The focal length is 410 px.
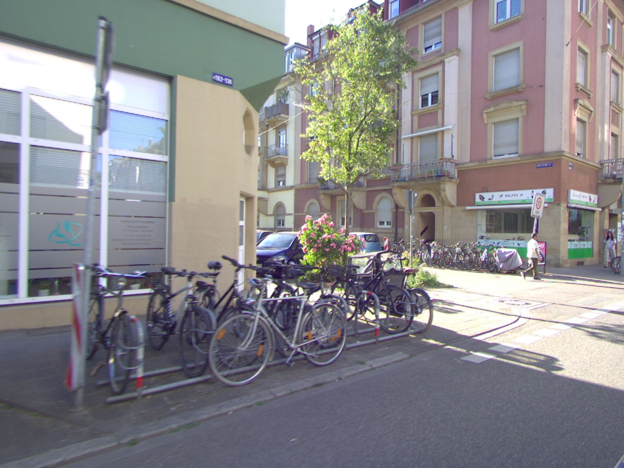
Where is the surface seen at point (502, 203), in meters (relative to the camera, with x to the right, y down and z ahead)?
(9.33, -1.42, 19.59)

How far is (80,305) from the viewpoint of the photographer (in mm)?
6250

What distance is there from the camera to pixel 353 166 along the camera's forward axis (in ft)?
38.8

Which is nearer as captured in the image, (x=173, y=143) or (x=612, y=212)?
(x=173, y=143)

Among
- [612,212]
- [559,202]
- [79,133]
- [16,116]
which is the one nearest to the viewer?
[16,116]

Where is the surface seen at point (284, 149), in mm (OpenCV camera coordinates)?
(-2385, -7077, 35443)

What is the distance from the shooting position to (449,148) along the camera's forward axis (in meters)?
21.9

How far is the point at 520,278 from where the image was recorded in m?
13.9

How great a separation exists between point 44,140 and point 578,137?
2095 cm

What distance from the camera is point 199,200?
289 inches

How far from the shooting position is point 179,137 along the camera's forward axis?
711 cm

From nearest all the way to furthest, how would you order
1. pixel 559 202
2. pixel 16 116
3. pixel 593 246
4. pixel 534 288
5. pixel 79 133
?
pixel 16 116 → pixel 79 133 → pixel 534 288 → pixel 559 202 → pixel 593 246

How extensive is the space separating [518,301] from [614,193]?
16.0 metres

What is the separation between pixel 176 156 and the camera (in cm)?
709

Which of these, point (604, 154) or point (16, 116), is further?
point (604, 154)

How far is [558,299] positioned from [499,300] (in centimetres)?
139

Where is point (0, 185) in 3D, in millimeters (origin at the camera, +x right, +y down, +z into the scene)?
(-4329, -652, 5843)

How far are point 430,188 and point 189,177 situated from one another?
18.1 metres

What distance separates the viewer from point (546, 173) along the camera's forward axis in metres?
18.3

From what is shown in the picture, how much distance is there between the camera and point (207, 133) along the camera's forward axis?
292 inches

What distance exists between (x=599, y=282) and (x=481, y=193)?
880cm

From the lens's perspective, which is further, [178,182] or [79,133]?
[178,182]

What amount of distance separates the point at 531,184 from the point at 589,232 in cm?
511
